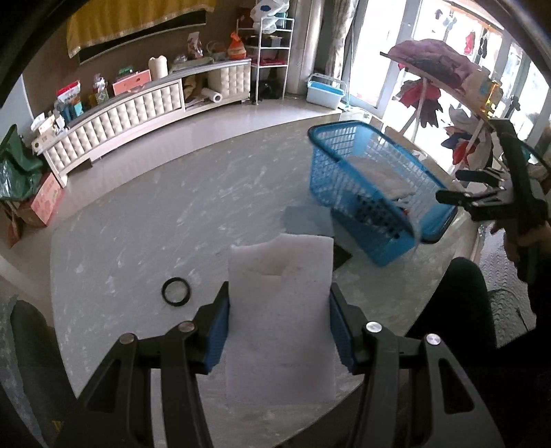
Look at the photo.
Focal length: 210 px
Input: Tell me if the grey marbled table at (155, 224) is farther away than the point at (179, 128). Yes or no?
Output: No.
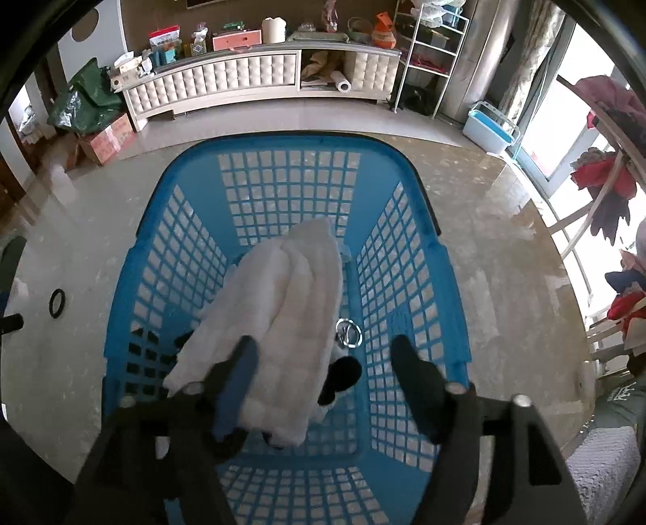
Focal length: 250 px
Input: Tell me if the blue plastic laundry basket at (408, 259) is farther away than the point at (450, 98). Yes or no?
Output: No.
